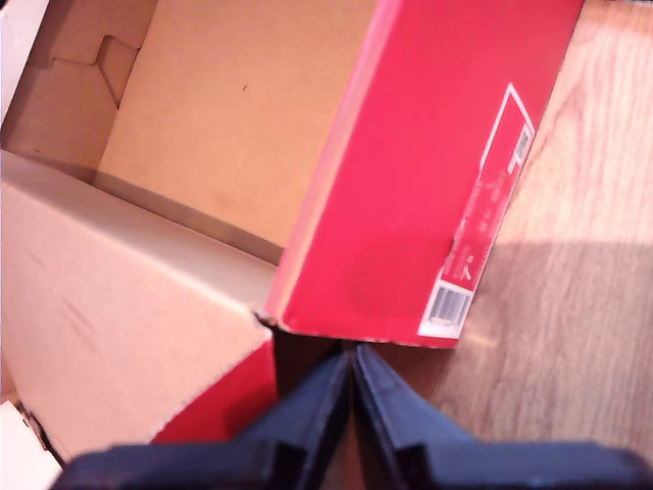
Ranking the spot at (62,414) and the spot at (394,246) by depth, the farther comes out as the spot at (62,414).
The picture puts the spot at (106,80) at a depth of 0.37 meters.
The distance between the lens and the spot at (422,152) is 0.12 meters.
The camera is separated from the spot at (122,260) by 0.15 meters.
